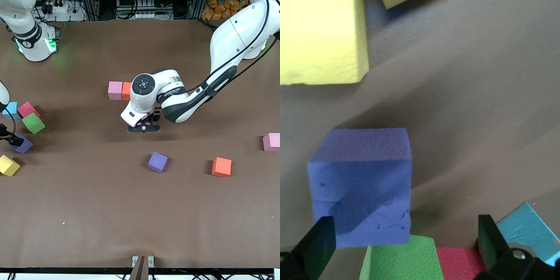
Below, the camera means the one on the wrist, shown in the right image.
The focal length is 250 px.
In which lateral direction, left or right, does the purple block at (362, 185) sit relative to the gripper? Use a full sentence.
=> Compared with the jaws, the purple block at (362, 185) is off to the left.
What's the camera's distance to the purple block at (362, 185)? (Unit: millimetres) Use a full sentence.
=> The range from the camera to the purple block at (362, 185) is 142 mm.
